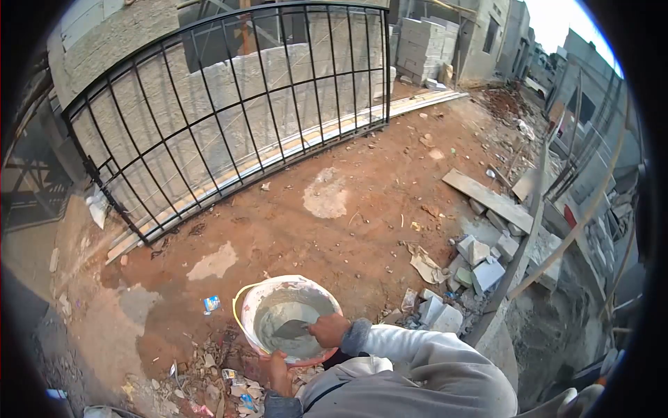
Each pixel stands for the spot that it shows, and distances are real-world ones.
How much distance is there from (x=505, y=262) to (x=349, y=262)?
1541 millimetres

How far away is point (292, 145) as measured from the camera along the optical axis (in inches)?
81.41

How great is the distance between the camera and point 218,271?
1.473m

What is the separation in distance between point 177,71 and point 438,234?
255.7 cm

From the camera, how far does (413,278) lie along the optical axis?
4.899ft

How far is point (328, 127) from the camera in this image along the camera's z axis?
2.180 m

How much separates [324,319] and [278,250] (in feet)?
3.834

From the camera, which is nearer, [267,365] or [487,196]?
[267,365]

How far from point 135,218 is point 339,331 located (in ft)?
7.392

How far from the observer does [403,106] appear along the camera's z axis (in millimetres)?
2820

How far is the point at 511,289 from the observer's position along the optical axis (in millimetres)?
1096

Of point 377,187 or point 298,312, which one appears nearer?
point 298,312

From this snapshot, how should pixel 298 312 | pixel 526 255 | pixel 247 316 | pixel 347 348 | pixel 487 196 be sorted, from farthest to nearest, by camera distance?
pixel 487 196 → pixel 526 255 → pixel 298 312 → pixel 247 316 → pixel 347 348

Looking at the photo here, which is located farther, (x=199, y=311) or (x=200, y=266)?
(x=200, y=266)

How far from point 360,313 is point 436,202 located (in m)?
1.296

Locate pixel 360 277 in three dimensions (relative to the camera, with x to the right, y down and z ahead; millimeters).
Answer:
(241, 453, 1506)

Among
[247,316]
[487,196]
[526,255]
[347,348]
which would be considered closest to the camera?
[347,348]

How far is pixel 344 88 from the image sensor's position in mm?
2099

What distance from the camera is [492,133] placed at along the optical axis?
2.915 m

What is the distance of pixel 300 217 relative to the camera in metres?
1.782

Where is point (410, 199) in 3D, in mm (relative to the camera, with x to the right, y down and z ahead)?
(790, -150, 1908)

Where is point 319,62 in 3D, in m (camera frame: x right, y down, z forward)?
(-0.075, -1.515, 1.743)

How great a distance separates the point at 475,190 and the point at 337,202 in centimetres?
153.3
